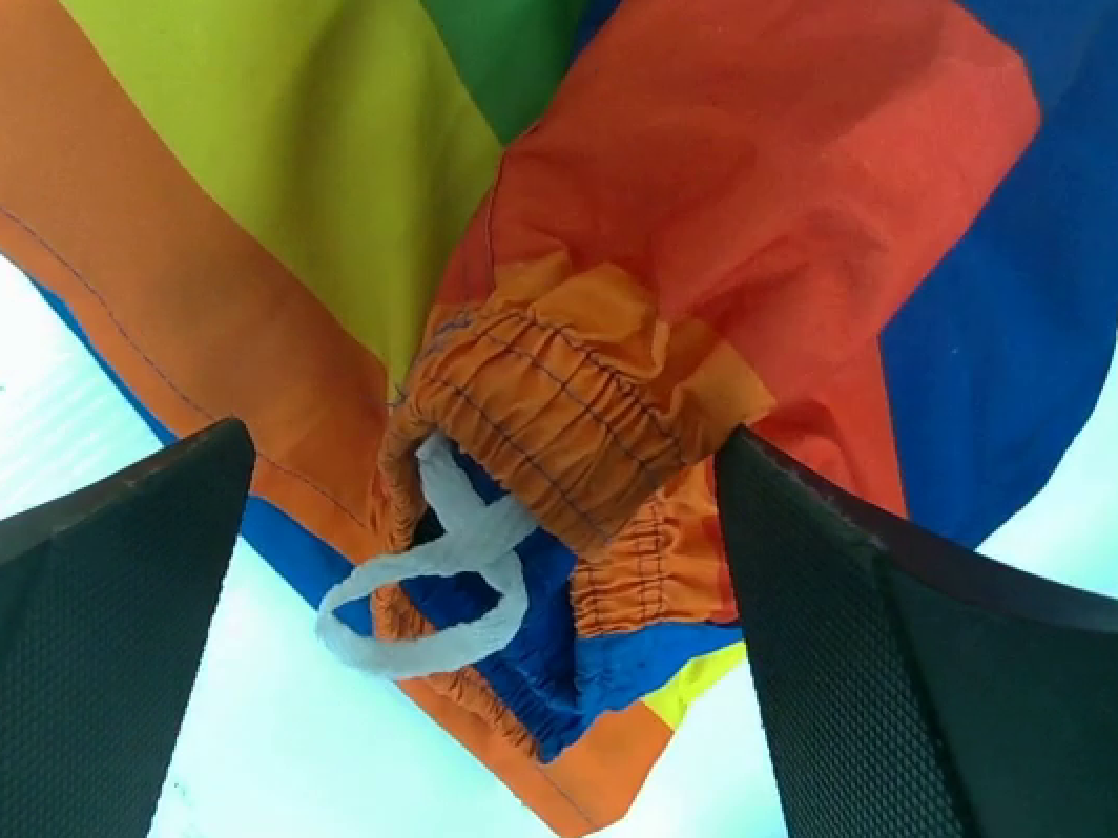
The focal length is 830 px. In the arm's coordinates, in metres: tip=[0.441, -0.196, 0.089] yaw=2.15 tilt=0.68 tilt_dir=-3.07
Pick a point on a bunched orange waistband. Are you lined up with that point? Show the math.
Bunched orange waistband: at (574, 389)
Where the gripper would land if lowered vertically: (477, 436)
Offset right in the image ≈ 0.008 m
Offset up in the image ≈ 0.015 m
Image right, in the arm's axes = (cos(yaw), sin(yaw)) = (cos(2.15), sin(2.15)) = (-0.547, 0.837)
Image up, in the arm's axes = (-sin(yaw), cos(yaw)) = (-0.837, -0.547)
Move = offset right × image right + offset up × image up = 0.008 × (-0.547, 0.837) + 0.015 × (-0.837, -0.547) = (-0.017, -0.002) m
Goal = tip + move = (0.441, -0.196) + (-0.017, -0.002) = (0.424, -0.198) m
Distance to move = √((-0.017)² + (-0.002)²) = 0.017 m
Lined up (within 0.02 m)? 0.017 < 0.02, so yes
